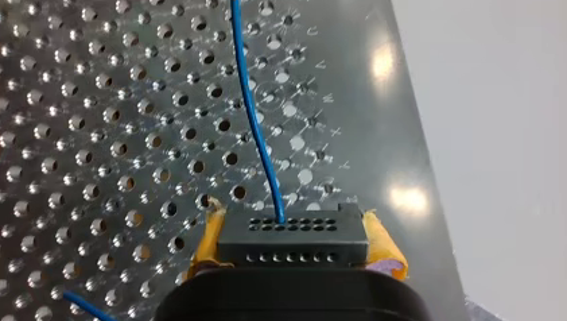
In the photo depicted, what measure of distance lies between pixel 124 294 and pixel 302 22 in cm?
18.5

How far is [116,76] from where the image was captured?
0.776 ft

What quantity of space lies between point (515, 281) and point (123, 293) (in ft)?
0.743

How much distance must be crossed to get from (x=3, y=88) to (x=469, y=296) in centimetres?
29.7

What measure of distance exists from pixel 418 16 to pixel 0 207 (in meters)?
0.266

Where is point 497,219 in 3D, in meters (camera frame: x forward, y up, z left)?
(0.239, -0.035, -0.126)

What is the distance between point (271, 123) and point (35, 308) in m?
0.168

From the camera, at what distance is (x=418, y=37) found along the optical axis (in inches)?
9.66

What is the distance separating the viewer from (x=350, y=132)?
0.771ft

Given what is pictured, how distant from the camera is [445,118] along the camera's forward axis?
0.796 feet

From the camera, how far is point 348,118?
23.6 cm

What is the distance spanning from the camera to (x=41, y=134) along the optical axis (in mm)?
234

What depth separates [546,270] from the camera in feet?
0.779

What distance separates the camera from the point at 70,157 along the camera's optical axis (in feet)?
0.763

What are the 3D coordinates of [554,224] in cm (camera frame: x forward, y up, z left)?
(23.9, -3.8, -16.0)

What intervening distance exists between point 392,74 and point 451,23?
0.050 metres

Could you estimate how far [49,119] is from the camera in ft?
0.768

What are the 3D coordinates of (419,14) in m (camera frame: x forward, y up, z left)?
(0.246, 0.087, -0.082)
